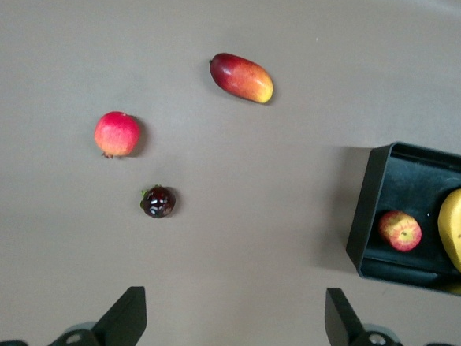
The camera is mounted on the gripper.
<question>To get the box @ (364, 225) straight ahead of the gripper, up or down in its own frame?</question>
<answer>Down.</answer>
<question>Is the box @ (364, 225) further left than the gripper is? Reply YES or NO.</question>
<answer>NO.</answer>
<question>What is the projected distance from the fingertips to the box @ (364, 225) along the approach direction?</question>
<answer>380 millimeters.</answer>
